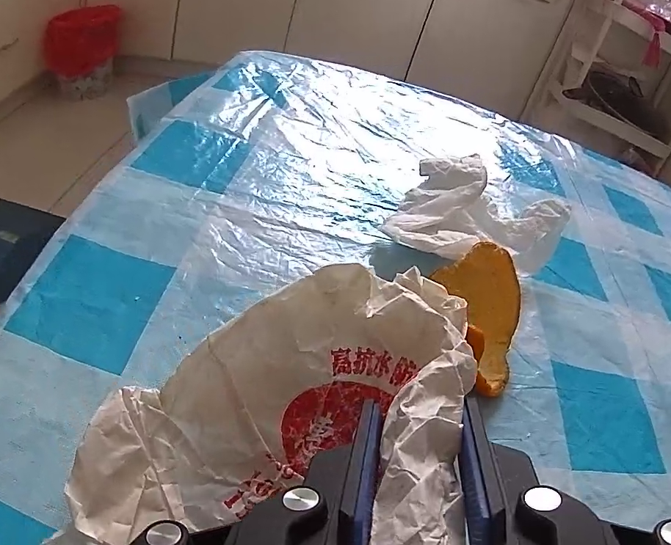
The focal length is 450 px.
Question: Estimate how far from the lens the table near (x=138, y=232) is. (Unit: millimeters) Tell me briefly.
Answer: It's about 191 millimetres away.

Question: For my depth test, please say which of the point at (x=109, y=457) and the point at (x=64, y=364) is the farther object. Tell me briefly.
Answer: The point at (x=64, y=364) sits farther back.

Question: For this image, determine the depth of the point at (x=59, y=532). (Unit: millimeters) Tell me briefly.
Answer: Around 96 millimetres.

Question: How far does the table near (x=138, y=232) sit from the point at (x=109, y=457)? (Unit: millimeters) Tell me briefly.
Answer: Estimated: 108 millimetres.

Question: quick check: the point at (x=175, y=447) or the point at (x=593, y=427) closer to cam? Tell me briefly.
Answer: The point at (x=175, y=447), by the look of it.

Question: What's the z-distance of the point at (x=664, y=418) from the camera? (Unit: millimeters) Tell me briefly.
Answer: About 169 millimetres from the camera.

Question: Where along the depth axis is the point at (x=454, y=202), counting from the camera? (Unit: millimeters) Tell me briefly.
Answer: About 229 millimetres.

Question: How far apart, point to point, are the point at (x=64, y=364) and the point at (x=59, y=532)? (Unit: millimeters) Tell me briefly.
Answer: Looks like 59 millimetres.

